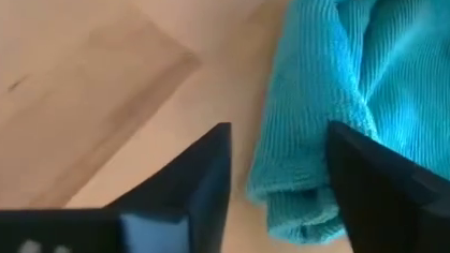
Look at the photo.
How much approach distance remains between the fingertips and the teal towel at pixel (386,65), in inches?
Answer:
2.1 inches.
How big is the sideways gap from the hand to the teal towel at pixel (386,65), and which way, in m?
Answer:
Right by 0.053 meters.
